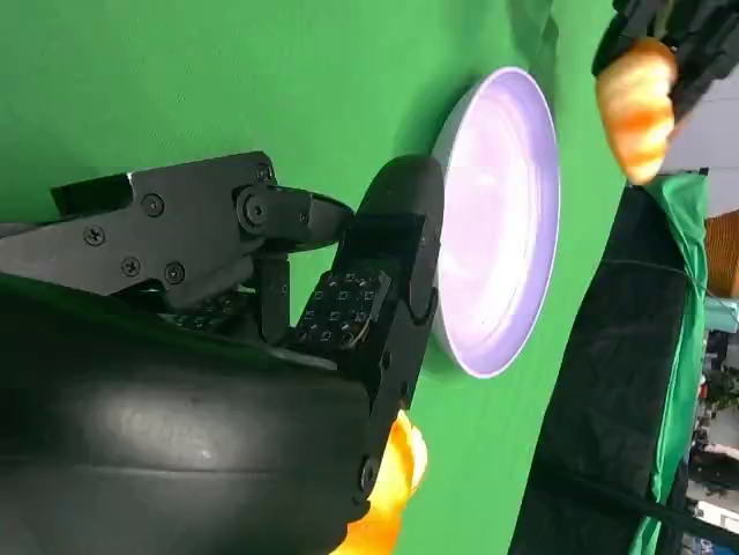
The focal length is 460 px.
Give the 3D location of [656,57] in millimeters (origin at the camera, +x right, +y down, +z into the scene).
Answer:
(173, -135, 269)

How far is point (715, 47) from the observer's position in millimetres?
268

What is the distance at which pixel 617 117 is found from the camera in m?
0.286

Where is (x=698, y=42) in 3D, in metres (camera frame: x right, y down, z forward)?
(0.199, -0.146, 0.272)

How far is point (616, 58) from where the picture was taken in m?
0.281

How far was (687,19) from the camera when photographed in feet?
0.877

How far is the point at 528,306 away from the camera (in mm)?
350

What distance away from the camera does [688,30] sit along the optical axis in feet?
0.882

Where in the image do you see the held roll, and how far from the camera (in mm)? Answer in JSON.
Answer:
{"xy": [635, 104], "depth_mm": 277}

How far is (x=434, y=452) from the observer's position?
1.043 feet

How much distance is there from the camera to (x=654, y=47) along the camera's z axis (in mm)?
272

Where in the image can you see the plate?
[501, 230]
